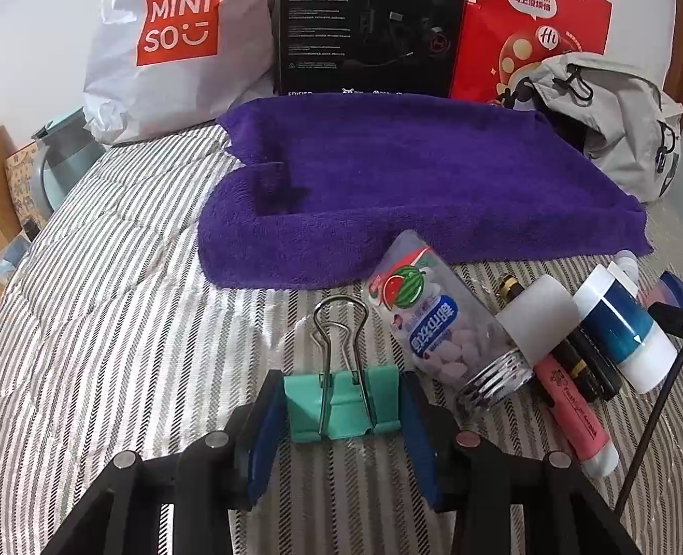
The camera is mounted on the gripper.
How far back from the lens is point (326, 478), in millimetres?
Point (326, 478) sits about 98 mm away.
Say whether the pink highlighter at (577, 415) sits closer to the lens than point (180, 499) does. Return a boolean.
False
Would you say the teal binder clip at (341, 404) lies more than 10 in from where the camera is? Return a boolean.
False
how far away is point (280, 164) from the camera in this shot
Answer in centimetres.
Somewhere near 17.5 cm.
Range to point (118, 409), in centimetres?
Depth: 10.9 cm.
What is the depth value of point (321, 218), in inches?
Depth: 5.4 in.
